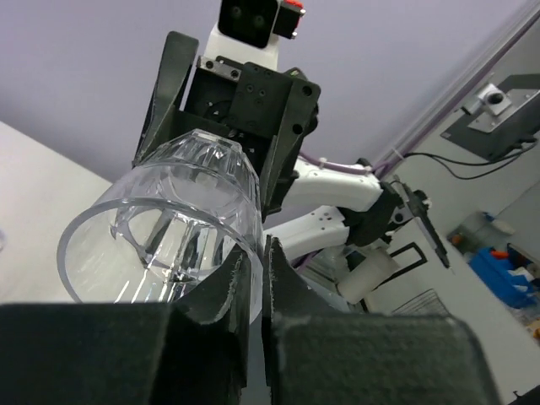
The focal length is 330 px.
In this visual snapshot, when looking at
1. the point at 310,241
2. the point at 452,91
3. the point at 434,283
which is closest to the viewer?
the point at 310,241

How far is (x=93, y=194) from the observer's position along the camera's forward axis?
2.096 feet

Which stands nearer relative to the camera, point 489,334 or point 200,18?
point 200,18

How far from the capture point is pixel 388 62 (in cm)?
65.8

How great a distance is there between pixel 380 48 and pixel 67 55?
60.7 centimetres

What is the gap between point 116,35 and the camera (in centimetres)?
61.7

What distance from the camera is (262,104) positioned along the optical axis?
9.92 inches

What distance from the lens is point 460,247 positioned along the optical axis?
8.118 ft

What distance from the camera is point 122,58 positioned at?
63.7 centimetres

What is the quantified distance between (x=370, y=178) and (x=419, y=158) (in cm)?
204.9

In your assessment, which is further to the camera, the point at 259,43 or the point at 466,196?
the point at 466,196

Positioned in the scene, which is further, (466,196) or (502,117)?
(466,196)

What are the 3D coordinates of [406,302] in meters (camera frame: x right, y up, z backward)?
(0.963, -0.716, -2.408)

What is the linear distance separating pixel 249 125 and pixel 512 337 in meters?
2.192

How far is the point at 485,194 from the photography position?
2480 millimetres

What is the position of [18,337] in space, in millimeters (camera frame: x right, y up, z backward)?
(-27, -14, -35)

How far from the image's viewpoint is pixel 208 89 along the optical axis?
26.0 cm

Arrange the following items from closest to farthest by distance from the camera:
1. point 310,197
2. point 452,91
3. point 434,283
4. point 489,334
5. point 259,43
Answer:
point 259,43
point 310,197
point 452,91
point 489,334
point 434,283

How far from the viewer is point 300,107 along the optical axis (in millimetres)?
238

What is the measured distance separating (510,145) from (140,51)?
702mm

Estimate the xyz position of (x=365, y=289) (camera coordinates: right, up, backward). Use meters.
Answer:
(0.270, -0.253, -0.981)

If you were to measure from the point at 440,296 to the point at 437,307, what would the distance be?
81 millimetres

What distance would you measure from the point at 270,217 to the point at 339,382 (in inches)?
31.40
